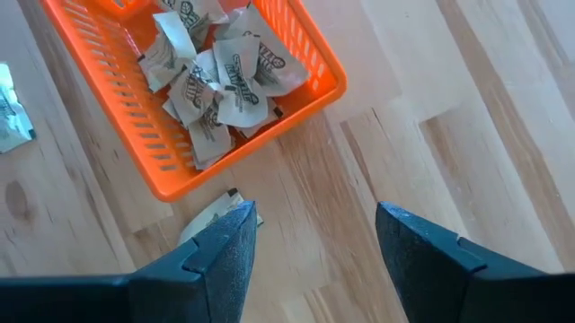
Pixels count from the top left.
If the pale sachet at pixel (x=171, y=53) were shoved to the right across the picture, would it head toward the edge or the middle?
the middle

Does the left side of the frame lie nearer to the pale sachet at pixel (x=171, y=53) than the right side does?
yes

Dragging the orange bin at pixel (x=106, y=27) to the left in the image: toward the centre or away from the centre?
away from the centre

